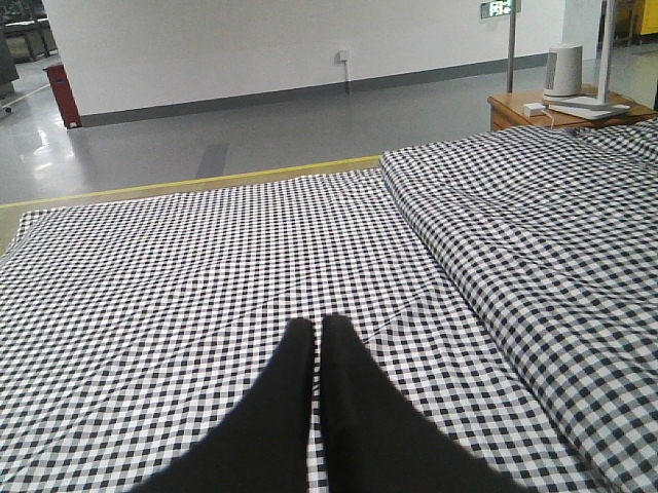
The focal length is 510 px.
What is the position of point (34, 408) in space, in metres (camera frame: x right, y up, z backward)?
(-0.418, -0.271, -0.760)

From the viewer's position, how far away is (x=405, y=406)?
0.079 metres

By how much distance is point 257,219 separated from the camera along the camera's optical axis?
125.4cm

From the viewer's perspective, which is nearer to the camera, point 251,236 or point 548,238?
point 548,238

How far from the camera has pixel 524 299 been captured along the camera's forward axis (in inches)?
28.64

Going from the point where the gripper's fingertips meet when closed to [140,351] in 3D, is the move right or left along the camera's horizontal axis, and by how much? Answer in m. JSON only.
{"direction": "left", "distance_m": 0.292}

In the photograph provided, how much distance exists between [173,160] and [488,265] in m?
2.811

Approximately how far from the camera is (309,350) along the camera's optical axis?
10.0 centimetres

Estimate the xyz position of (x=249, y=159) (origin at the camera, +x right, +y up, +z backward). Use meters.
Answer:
(-0.421, 0.407, -3.158)

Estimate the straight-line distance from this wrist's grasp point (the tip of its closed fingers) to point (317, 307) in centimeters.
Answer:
78.4

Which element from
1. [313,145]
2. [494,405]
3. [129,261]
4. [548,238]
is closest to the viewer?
[494,405]

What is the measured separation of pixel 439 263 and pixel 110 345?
606 millimetres

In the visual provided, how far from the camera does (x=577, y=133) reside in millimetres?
1408

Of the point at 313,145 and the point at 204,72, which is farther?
the point at 204,72

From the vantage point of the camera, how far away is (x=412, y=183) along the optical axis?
47.16 inches

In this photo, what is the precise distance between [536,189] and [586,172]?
11.3cm

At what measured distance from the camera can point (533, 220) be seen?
3.093 feet

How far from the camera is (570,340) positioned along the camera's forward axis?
24.92 inches

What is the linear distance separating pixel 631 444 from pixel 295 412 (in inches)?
22.33

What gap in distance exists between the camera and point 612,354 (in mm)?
597

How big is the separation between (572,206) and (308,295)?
51.6cm

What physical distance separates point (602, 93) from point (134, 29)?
3.515 metres

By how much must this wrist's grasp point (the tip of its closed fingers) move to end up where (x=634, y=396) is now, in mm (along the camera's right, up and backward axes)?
(335, -152, -422)

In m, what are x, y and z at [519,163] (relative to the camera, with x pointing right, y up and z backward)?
(0.460, 0.140, -1.163)

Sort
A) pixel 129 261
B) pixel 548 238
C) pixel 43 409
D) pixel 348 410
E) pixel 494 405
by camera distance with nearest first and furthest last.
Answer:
pixel 348 410 → pixel 494 405 → pixel 43 409 → pixel 548 238 → pixel 129 261

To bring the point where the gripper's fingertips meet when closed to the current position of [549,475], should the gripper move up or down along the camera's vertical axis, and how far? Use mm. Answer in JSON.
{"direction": "down", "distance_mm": 246}
